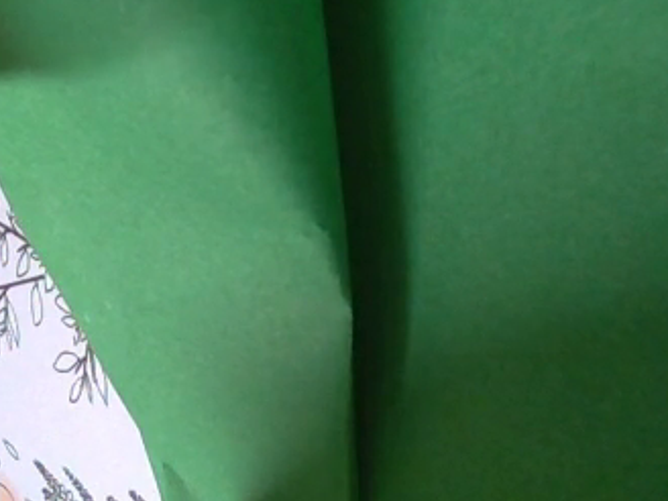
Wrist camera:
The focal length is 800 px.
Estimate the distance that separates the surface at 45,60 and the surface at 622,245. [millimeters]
approx. 45mm

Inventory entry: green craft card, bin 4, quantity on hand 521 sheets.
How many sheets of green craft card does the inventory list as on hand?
The inventory lists 521 sheets on hand.

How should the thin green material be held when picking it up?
Gently by an edge, without creasing it.

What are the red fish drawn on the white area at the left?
They're dark-outlined leafy sprigs, not red fish.

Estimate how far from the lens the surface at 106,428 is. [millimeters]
approx. 110mm

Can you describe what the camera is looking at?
Most of the view is filled with a smooth, matte material that looks like green paper or card, with a dark vertical gap or shadow running down near the middle. At the lower left there is a pale surface printed with dark drawings of leafy stems.

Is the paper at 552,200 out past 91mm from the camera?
no

